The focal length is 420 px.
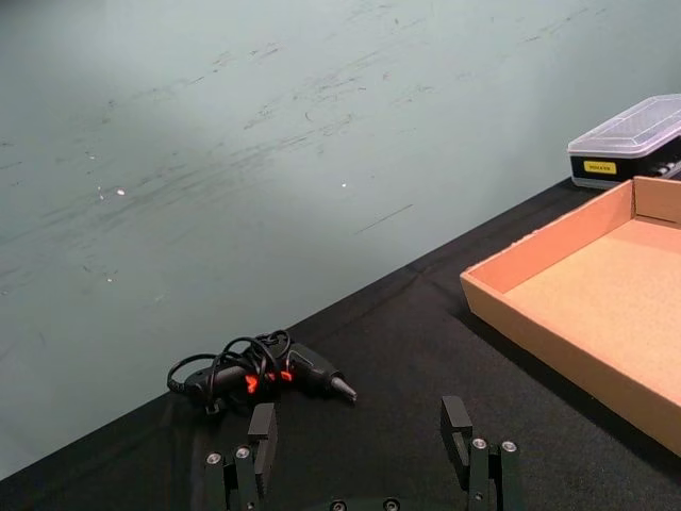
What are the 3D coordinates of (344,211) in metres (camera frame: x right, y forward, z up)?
(0.004, 0.724, 0.065)

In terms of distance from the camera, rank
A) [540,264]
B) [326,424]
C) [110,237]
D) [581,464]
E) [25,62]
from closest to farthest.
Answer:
[581,464], [326,424], [540,264], [25,62], [110,237]

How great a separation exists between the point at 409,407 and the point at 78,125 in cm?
56.7

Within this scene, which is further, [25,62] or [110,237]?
[110,237]

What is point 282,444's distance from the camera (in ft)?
1.006

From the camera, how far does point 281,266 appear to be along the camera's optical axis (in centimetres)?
71.7

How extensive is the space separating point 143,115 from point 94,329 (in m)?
0.338

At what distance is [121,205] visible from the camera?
0.615 metres

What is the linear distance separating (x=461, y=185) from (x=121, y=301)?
2.023ft

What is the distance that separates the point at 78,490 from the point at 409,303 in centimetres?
32.5

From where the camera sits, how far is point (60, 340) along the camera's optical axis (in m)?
0.640

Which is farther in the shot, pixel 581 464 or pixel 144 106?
pixel 144 106

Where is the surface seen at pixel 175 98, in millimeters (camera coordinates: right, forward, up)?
(-239, 596, 215)

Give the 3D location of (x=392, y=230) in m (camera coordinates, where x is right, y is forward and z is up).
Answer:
(0.091, 0.766, 0.034)

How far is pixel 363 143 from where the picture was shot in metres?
0.700

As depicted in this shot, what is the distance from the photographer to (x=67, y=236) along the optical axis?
60.4 centimetres

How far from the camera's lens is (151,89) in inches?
22.99

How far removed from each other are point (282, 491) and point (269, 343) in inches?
4.65

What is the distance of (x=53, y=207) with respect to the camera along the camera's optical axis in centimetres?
58.9

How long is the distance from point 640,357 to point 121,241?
0.641 m

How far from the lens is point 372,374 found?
0.340 meters

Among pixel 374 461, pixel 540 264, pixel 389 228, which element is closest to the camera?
pixel 374 461
